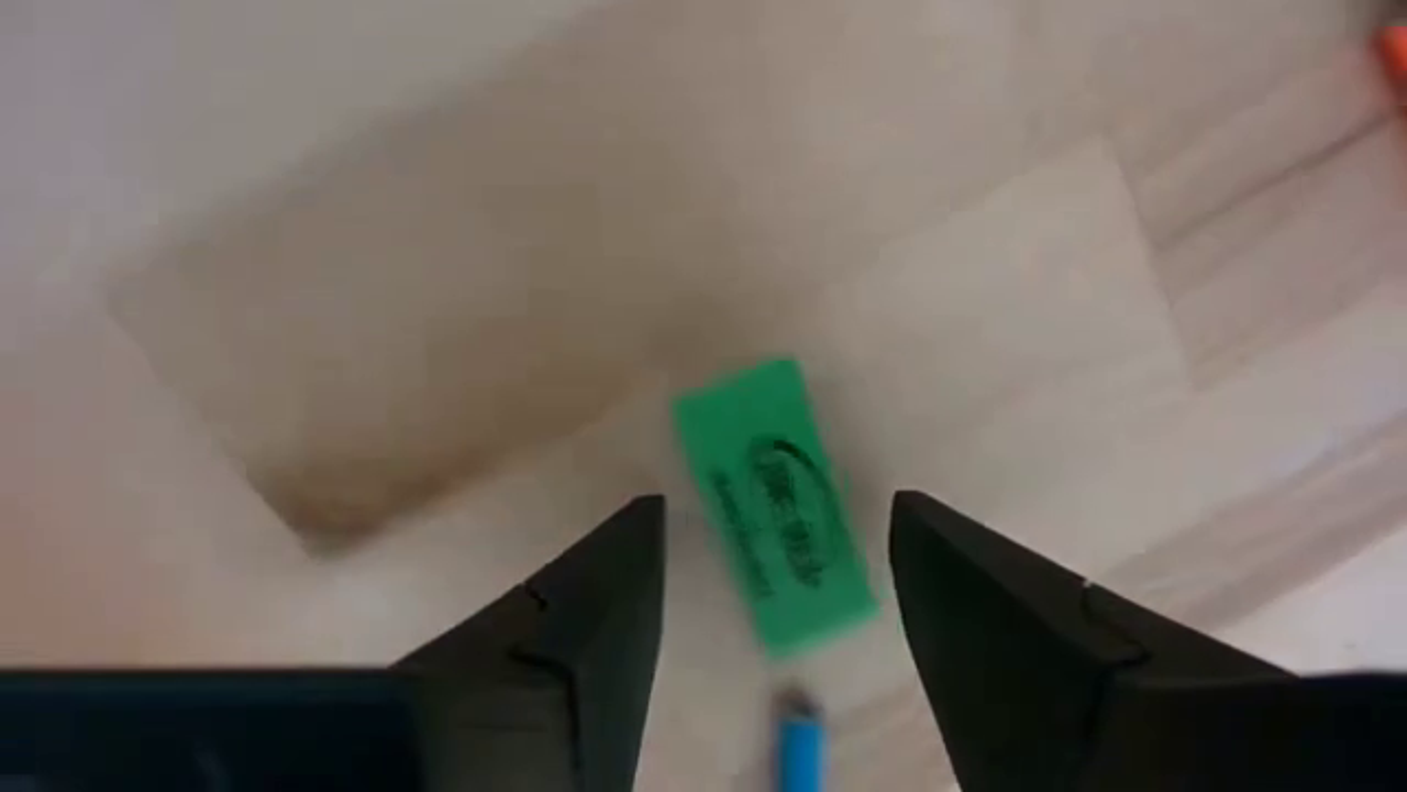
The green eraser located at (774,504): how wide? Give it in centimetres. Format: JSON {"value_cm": 2.0}
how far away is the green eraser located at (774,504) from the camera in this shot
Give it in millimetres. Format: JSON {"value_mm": 109}
